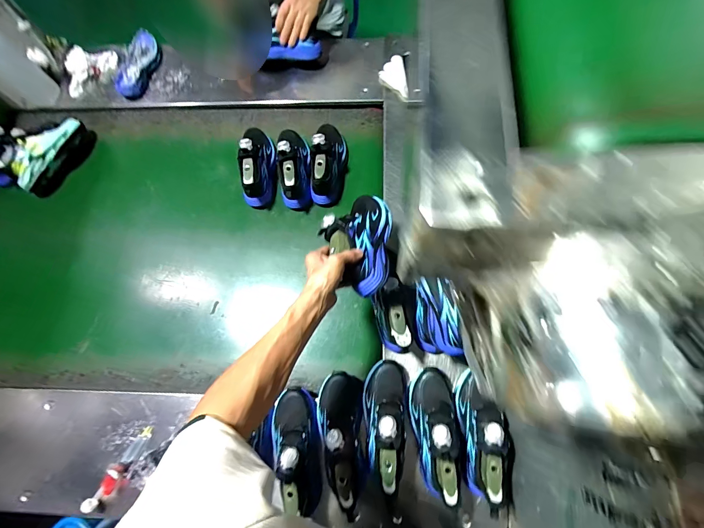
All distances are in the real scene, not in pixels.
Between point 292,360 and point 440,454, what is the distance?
1.058ft

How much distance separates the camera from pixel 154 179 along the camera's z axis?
91.7cm

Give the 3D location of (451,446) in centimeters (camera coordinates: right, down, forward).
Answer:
(17.2, 31.5, 58.3)

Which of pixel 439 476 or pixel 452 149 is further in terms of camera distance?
pixel 439 476

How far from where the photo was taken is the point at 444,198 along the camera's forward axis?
144 mm

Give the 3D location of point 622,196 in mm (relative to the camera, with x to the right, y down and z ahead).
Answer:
(113, -28, 141)

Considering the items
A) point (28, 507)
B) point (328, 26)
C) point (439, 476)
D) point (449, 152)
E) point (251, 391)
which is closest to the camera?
point (449, 152)

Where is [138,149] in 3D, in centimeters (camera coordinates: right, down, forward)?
(-59.6, -32.1, 94.2)

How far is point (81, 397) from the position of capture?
801 millimetres

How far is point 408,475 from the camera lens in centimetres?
66.8

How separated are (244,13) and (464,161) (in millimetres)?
1186

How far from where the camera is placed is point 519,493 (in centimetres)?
61.0

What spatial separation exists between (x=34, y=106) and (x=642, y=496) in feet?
4.954

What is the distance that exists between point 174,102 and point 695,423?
1193 millimetres

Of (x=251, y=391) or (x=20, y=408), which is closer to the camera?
(x=251, y=391)

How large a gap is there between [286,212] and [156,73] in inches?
23.17

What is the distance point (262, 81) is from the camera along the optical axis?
1.003 meters

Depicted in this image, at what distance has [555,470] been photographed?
1.632 ft

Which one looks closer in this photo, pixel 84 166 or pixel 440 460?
pixel 440 460

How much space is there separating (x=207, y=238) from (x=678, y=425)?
92.7cm

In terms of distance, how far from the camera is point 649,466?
0.324 m

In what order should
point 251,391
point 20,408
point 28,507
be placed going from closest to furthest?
point 251,391 → point 28,507 → point 20,408

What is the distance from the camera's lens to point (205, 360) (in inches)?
31.93
